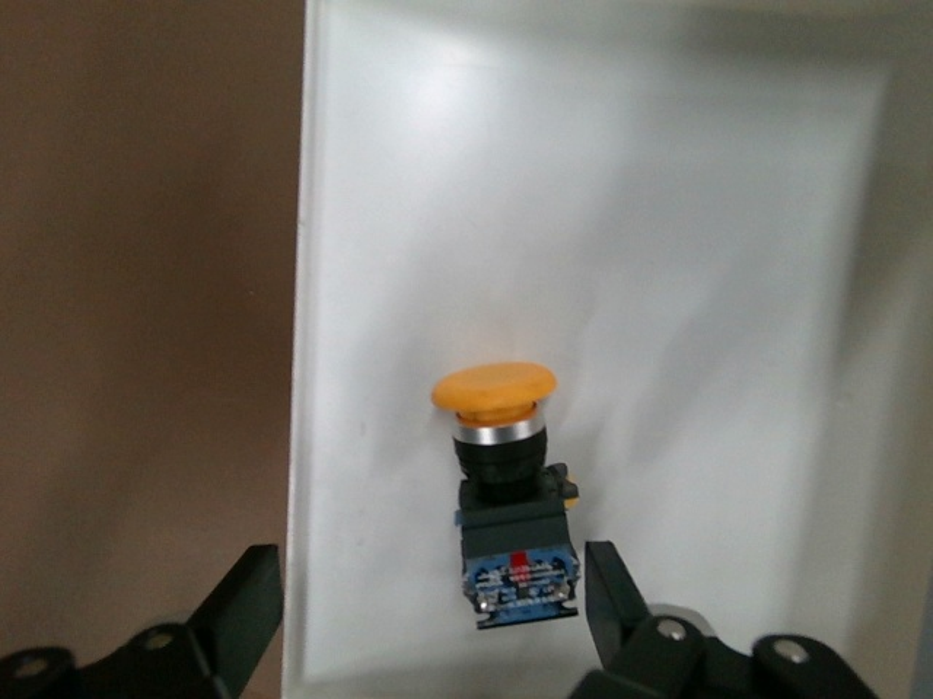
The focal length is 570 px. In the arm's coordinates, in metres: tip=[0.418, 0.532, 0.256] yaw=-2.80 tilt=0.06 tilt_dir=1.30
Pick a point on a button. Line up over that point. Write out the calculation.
Button: at (505, 479)
Going straight down, the gripper lands at: (445, 480)
Gap right in the image ≈ 0.021 m
Gap up in the image ≈ 0.013 m
Image right, in the arm's axes = (cos(yaw), sin(yaw)) = (cos(-2.80), sin(-2.80)) = (-0.942, -0.335)
Image up, in the arm's axes = (-sin(yaw), cos(yaw)) = (0.335, -0.942)
Move = gap right × image right + gap up × image up = 0.021 × (-0.942, -0.335) + 0.013 × (0.335, -0.942) = (-0.015, -0.019) m
Goal = tip + move = (0.418, 0.532) + (-0.015, -0.019) = (0.403, 0.513) m
Length of the move = √((-0.015)² + (-0.019)²) = 0.024 m
Lined up before the move (within 0.02 m)? 0.024 ≥ 0.02, so no
